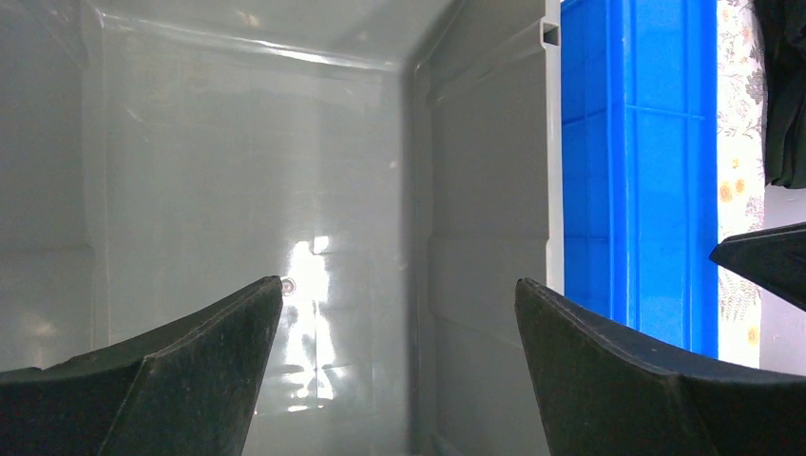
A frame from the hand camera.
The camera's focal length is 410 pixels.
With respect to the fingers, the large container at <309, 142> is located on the left.
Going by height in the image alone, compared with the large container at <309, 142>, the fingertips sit lower.
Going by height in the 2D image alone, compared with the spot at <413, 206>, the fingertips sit lower.
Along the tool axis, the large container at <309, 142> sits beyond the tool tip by 0.206 m.
